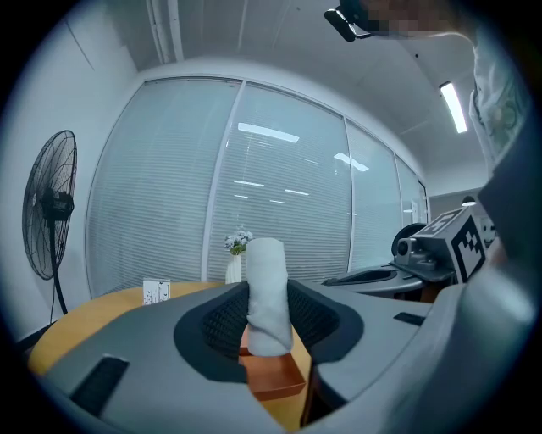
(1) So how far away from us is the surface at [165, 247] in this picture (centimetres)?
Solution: About 63.5 cm.
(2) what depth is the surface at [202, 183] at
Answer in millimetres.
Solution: About 723 mm.
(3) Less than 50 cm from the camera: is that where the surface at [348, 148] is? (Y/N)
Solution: N.
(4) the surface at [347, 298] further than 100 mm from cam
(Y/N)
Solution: N.
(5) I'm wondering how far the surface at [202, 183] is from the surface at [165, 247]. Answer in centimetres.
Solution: About 45.5 cm.
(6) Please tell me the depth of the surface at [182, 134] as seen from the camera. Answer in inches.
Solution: About 27.4 in.
